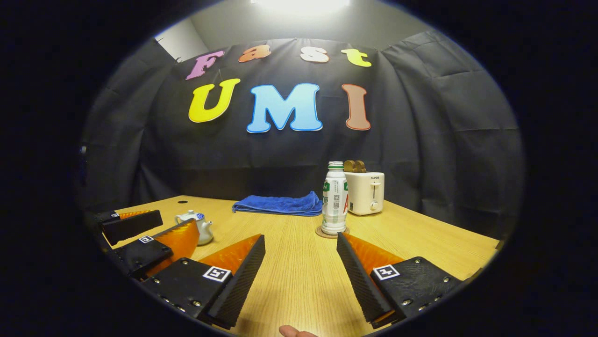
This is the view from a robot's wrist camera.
Query: If I poke the left side of the teapot, as seen in the image, does it move closer to the bottle at (335, 202)?
Result: yes
Query: If the robot clears objects from right to left in the image, which does it pick first, the teapot or the bottle at (335, 202)?
Result: the bottle
